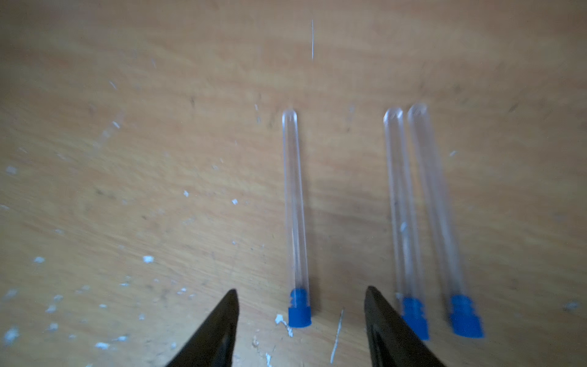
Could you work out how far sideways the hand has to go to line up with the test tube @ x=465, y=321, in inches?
4.1 inches right
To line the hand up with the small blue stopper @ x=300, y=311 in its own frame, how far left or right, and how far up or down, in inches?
0.1 inches right, then 1.9 inches down
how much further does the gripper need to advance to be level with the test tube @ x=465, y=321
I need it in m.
0.016 meters
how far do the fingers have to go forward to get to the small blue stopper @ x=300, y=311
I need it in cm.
2.6 centimeters
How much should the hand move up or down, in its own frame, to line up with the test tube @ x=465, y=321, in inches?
1.6 inches down
